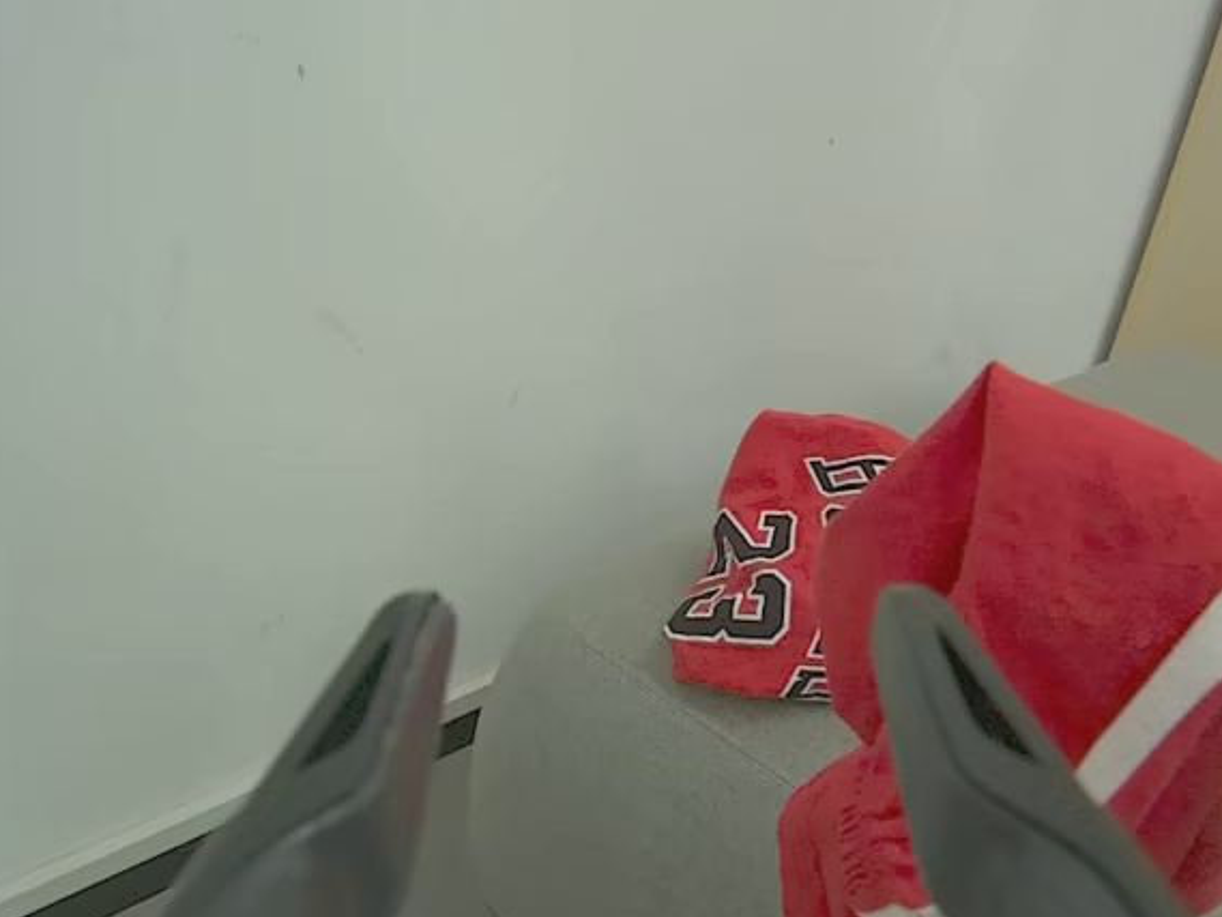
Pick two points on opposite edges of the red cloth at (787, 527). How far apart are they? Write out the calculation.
Physical span ≈ 17.2 cm
Opposite edges: (738, 693), (821, 415)
Apparent span = √((821 - 738)² + (693 - 415)²) = 290 px
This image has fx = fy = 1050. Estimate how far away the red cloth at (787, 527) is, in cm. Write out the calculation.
Depth = focal length × physical span / apparent span = 1050 × 17.2 / 290 = 62.3 cm
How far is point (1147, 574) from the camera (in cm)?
21.8
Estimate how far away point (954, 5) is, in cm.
109.1
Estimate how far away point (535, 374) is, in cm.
88.4
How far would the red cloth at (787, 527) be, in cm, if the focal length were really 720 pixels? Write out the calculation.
Depth = focal length × physical span / apparent span = 720 × 17.2 / 290 = 42.7 cm
